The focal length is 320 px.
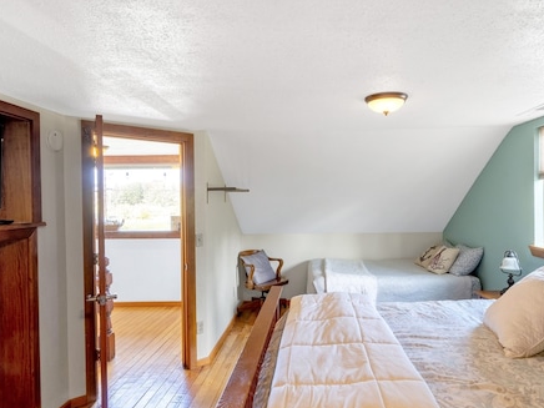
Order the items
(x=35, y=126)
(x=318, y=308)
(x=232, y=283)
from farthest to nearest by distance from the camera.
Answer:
(x=232, y=283) > (x=35, y=126) > (x=318, y=308)

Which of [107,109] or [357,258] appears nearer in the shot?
[107,109]

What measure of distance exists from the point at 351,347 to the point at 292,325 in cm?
43

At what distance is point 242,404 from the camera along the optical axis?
44.9 inches

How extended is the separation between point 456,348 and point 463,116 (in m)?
1.91

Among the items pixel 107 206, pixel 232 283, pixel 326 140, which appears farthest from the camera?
pixel 107 206

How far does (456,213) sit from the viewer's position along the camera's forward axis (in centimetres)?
409

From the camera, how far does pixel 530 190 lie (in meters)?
2.61

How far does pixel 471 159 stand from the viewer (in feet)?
11.0

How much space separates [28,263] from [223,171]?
195cm

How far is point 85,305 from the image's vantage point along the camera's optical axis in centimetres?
272

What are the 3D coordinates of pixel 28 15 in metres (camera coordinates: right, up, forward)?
(-0.84, 0.66, 1.26)

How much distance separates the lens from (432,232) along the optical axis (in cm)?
451

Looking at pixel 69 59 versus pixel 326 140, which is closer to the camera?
pixel 69 59

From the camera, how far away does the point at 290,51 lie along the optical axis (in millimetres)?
1470

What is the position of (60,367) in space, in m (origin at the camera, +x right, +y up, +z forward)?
(-1.51, -1.19, 2.59)

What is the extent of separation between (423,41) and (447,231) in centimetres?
371

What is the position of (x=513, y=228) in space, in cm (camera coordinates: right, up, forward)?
(234, -24, 286)

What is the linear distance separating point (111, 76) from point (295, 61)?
99 centimetres

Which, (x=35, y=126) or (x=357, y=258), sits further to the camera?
(x=357, y=258)

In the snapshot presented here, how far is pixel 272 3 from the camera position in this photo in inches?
43.3

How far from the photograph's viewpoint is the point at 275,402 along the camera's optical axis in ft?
3.66

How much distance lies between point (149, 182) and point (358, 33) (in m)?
4.53
